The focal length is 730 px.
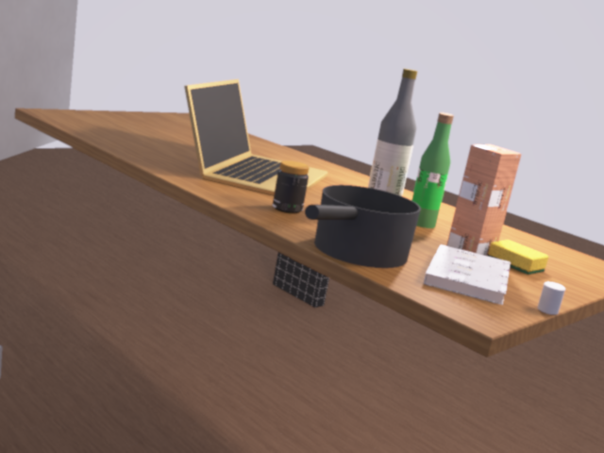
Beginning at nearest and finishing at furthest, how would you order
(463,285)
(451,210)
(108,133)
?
1. (463,285)
2. (451,210)
3. (108,133)

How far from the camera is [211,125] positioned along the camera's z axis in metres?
1.627

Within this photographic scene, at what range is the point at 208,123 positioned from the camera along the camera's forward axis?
5.278 ft

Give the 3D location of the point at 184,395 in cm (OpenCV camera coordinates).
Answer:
(-40.5, 58.4, 249.0)

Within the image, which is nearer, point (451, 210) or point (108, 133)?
point (451, 210)

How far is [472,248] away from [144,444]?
4.289ft

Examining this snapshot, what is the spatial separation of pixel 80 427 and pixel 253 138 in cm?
103.1

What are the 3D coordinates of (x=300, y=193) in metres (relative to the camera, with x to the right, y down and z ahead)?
(-0.003, -0.063, 1.412)

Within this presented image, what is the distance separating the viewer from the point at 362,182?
181.1cm

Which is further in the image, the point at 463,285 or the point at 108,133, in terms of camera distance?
the point at 108,133

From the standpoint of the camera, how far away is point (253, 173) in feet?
5.403

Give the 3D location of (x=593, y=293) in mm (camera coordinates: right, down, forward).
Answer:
(501, 116, 1265)

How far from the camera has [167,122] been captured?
215.7cm

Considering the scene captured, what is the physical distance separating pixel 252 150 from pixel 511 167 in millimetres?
826

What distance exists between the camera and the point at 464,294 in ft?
3.760

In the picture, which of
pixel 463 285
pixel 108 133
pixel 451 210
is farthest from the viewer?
pixel 108 133

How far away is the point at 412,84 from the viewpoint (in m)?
1.493

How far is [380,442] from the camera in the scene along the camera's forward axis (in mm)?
2434

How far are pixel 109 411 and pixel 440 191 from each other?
140.2 cm

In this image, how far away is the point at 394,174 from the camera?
1.520 m

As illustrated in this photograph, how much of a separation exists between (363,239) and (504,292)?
0.233m

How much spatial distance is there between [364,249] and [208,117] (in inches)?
23.55
